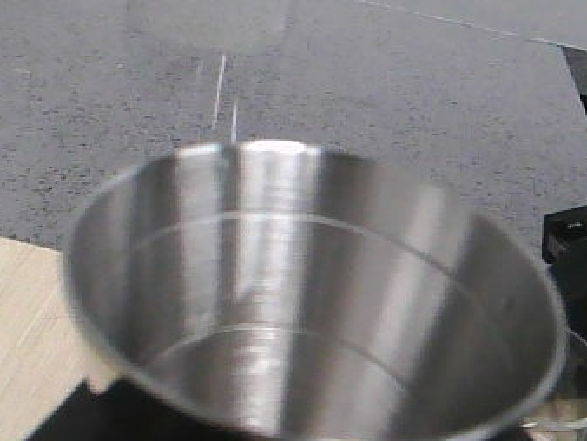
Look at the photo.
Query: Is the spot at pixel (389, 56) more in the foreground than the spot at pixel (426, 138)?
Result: no
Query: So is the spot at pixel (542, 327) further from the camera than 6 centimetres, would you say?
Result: yes
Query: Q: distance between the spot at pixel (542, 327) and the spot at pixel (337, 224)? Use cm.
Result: 3.8 centimetres
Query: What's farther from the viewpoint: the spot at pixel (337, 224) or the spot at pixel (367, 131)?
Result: the spot at pixel (367, 131)
